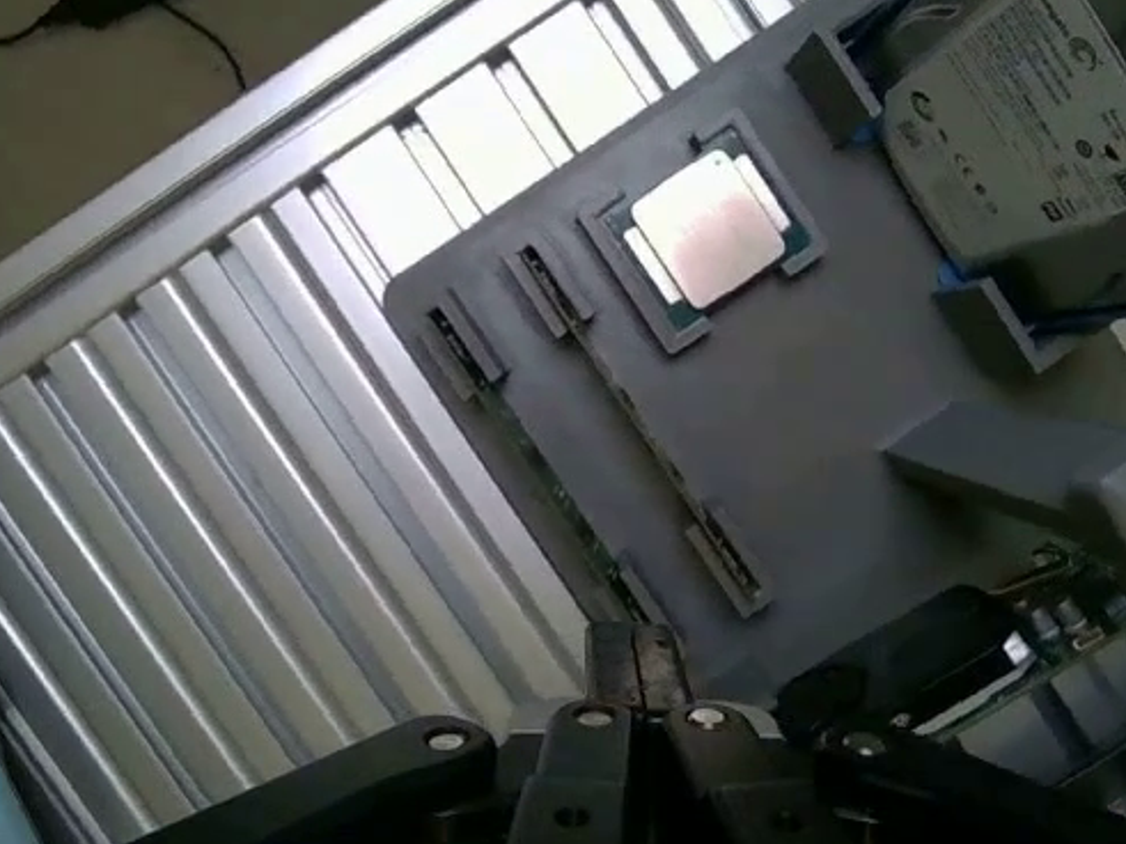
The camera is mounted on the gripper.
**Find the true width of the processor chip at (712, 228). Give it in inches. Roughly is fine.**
I'd say 2 in.

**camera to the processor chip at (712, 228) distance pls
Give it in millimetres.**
Roughly 297 mm from the viewpoint.

